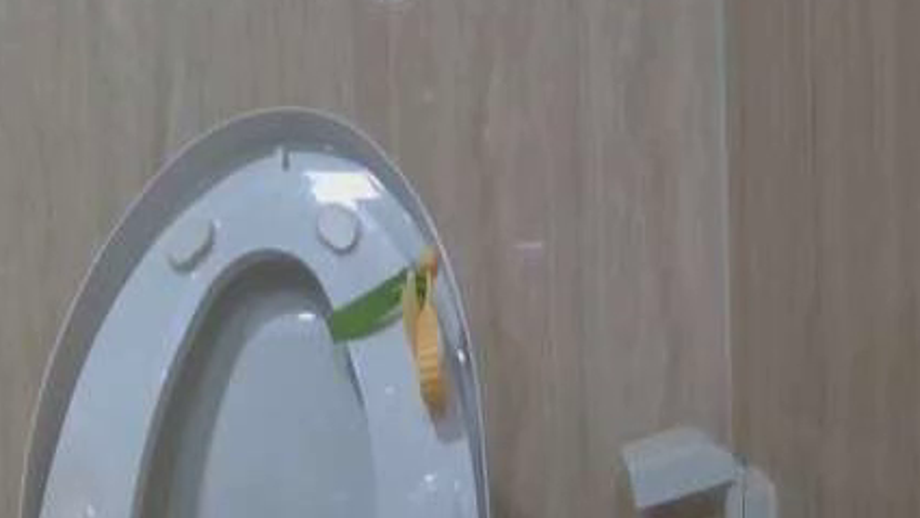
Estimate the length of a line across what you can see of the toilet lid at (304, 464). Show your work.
Physical size ≈ 38.1 cm
Edge pixels: (24, 475), (483, 457)
Size in pixels = sqrt((483 - 24)^2 + (475 - 457)^2) = 459 px
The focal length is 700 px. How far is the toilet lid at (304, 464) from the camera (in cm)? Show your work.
Depth = focal length * physical size / size in pixels = 700 * 38.1 / 459 = 58.1 cm
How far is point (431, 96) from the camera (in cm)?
89.0
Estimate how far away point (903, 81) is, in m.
0.532
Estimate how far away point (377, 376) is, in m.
0.573
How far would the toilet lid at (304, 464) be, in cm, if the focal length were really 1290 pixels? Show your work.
Depth = focal length * physical size / size in pixels = 1290 * 38.1 / 459 = 107.1 cm
